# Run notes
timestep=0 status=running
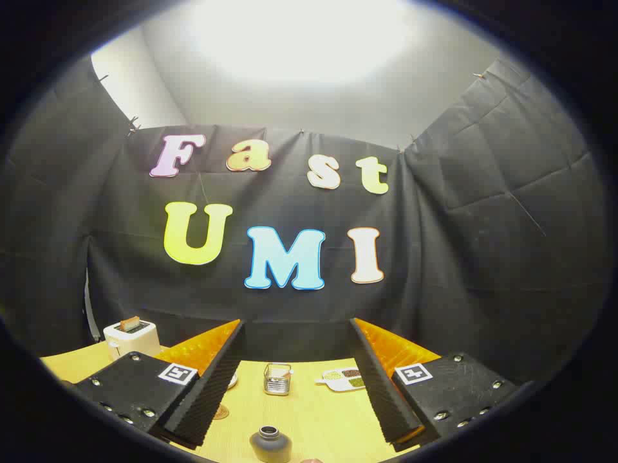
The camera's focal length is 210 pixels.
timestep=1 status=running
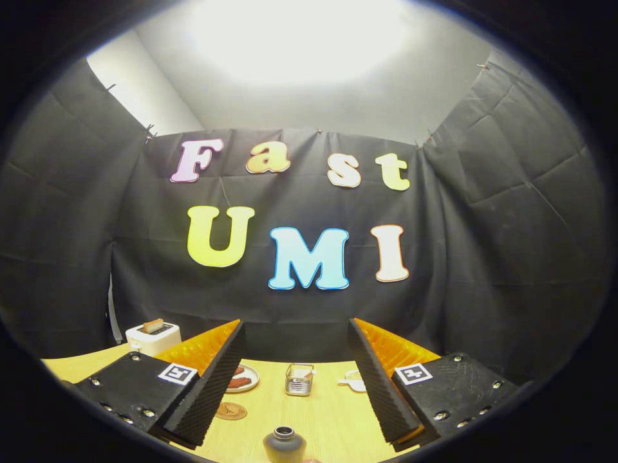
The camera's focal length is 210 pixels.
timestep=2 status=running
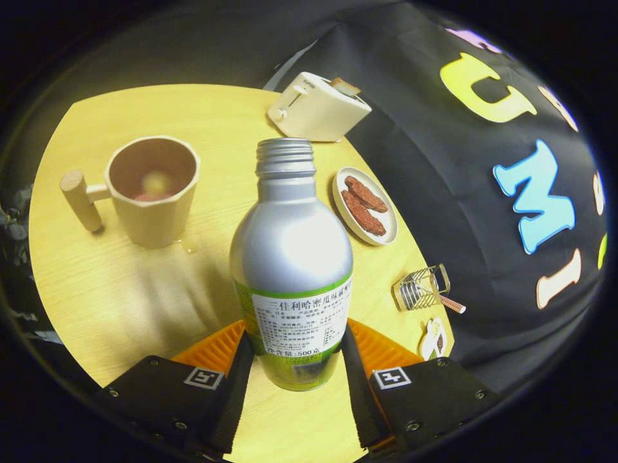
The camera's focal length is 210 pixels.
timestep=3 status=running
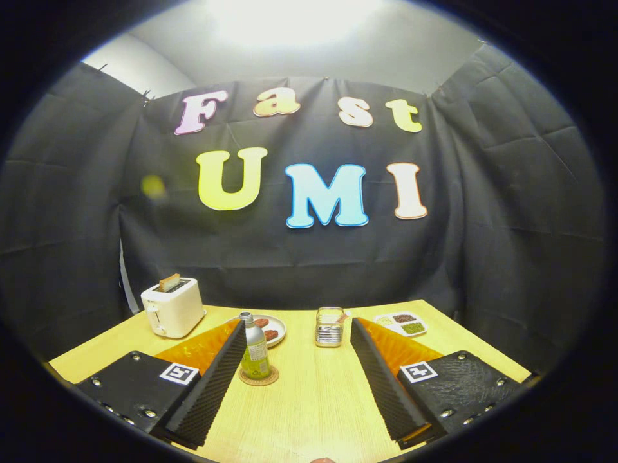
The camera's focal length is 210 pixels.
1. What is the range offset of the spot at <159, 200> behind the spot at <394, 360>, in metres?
0.72 m.
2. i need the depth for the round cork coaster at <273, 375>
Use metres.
0.34 m.
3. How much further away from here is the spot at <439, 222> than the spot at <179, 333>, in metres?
0.33 m.
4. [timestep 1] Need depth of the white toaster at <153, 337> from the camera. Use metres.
0.42 m.
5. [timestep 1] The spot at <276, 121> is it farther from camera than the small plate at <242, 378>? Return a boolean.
True
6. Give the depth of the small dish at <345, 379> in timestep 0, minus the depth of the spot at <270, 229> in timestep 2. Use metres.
0.41 m.
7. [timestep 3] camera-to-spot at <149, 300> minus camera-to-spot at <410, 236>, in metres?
-0.36 m.
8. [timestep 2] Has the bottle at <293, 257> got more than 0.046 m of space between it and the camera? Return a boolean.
True
